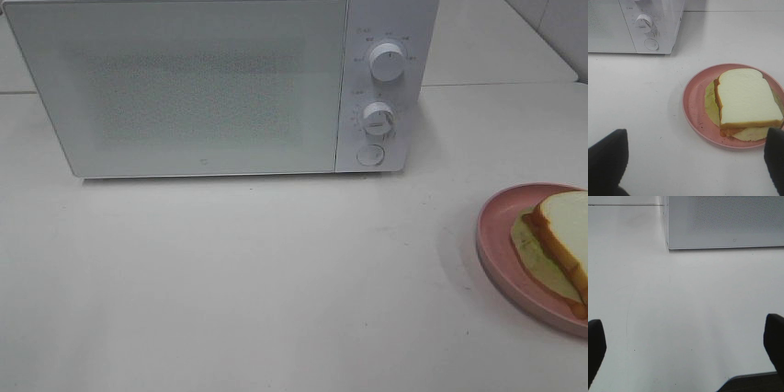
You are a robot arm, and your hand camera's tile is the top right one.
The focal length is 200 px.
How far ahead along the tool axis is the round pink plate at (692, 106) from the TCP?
The forward offset of the round pink plate at (692, 106) from the gripper's fingertips along the approach axis is 0.29 m.

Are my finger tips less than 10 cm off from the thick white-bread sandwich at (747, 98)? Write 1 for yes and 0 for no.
0

